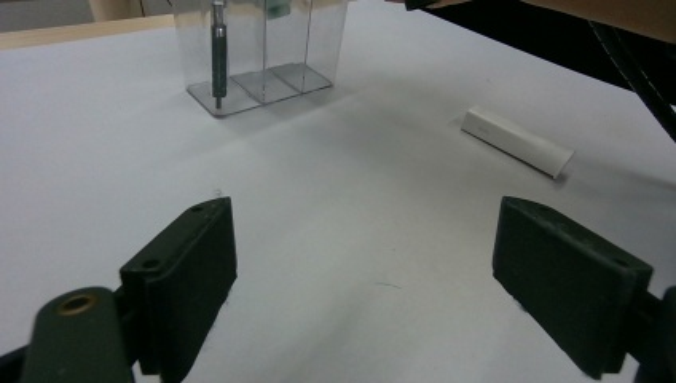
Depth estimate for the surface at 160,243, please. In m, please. 0.072m
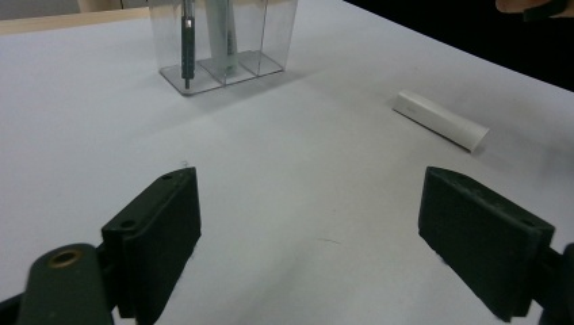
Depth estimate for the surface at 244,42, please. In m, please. 0.273m
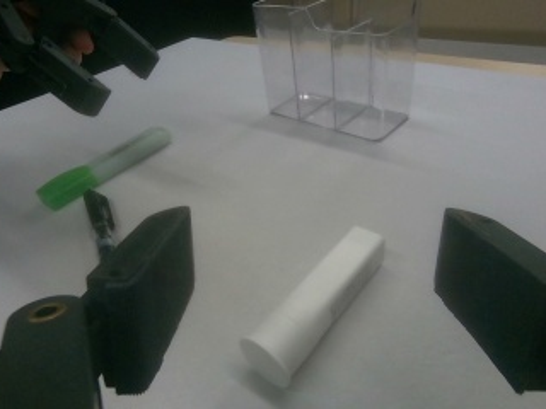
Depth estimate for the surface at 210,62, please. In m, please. 0.542m
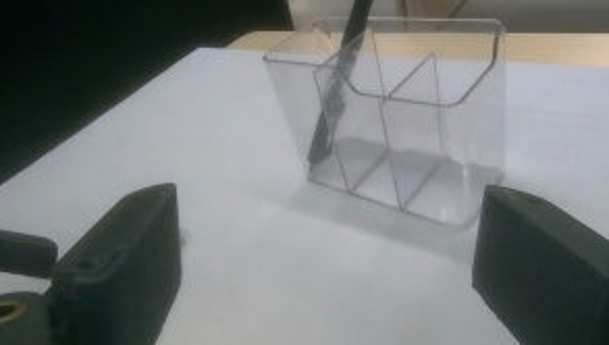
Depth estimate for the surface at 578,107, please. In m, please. 0.326m
